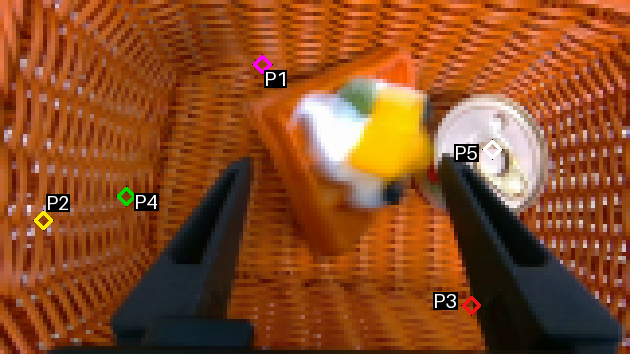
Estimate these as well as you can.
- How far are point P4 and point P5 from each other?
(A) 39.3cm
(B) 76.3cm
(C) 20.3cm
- C
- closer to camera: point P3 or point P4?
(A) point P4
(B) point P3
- A
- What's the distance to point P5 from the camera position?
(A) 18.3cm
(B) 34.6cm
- A
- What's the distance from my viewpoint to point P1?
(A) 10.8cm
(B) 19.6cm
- B
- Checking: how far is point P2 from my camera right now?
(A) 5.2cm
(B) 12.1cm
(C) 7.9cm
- B
